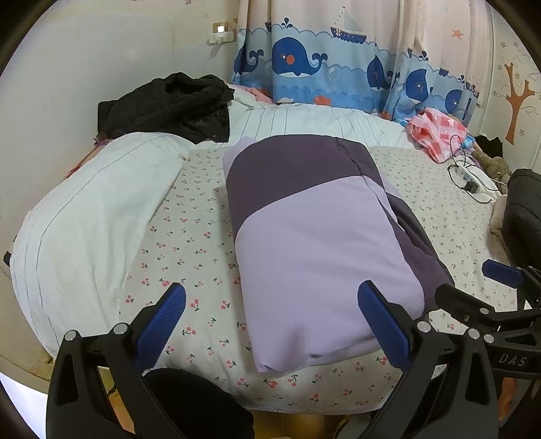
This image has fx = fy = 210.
- I need to know: is the point at (187, 355) over 49 centimetres from the camera?
- No.
- Which sits further from the lens, the point at (300, 290) or the point at (159, 185)? Reply in plain English.
- In this photo, of the point at (159, 185) and the point at (300, 290), the more distant one is the point at (159, 185).
- Which is nearest the camera out of the point at (195, 164) and the point at (147, 153)? Reply in plain English.
- When the point at (195, 164) and the point at (147, 153) are compared by distance to the camera, the closer is the point at (147, 153).
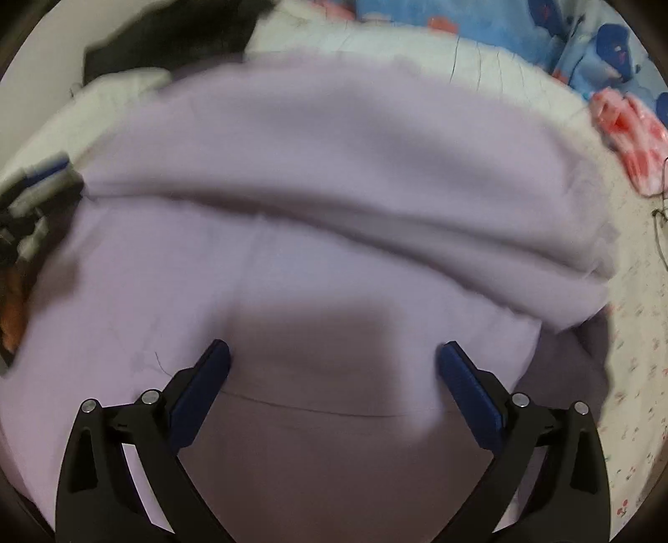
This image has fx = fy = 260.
- I need to know: is the point at (114, 327) over 10 centimetres from the camera?
- Yes.
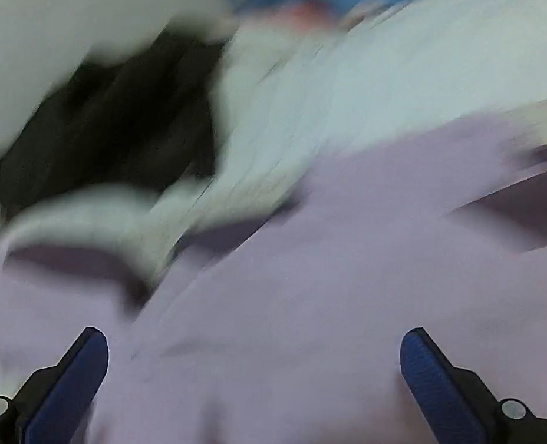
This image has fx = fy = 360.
- I need to know: is the point at (52, 5) over 41 centimetres from the camera?
- Yes.
